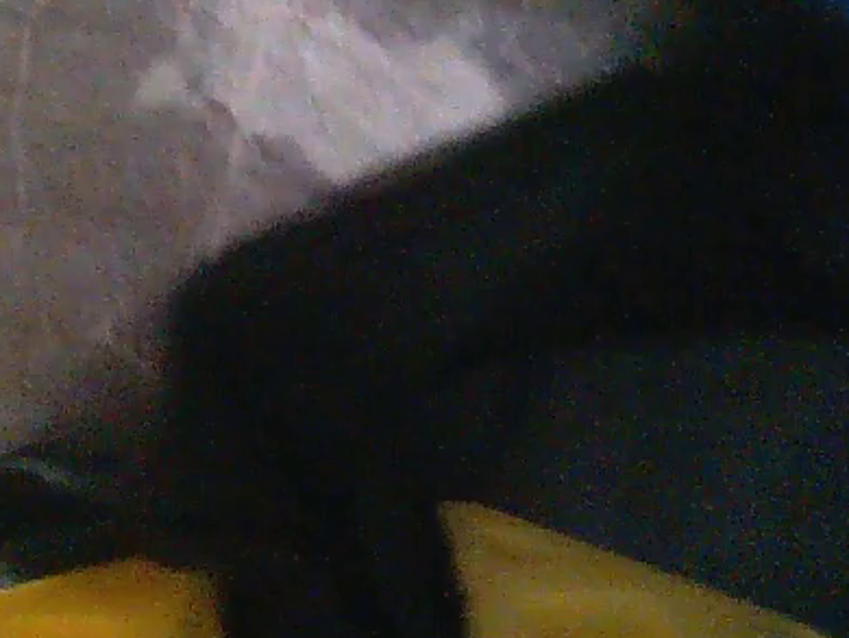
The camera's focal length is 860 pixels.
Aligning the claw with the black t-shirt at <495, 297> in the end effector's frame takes 2 cm to the right and 3 cm up.
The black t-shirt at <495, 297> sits 3 cm from the gripper's fingertips.
